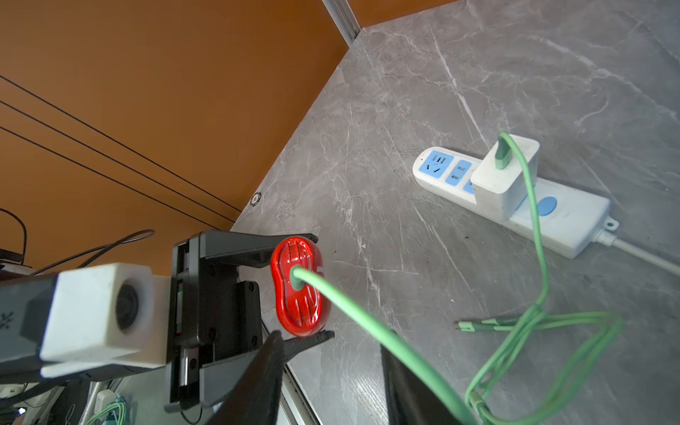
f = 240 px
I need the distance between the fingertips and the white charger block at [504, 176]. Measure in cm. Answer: 20 cm from the fingertips.
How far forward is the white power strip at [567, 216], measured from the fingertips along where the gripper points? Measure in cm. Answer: 13 cm from the fingertips.
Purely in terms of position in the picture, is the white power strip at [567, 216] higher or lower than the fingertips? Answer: The white power strip at [567, 216] is higher in the picture.
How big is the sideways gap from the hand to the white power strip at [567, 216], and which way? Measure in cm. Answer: Close to 21 cm to the right.
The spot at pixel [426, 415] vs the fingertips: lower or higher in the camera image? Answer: The spot at pixel [426, 415] is lower in the camera image.
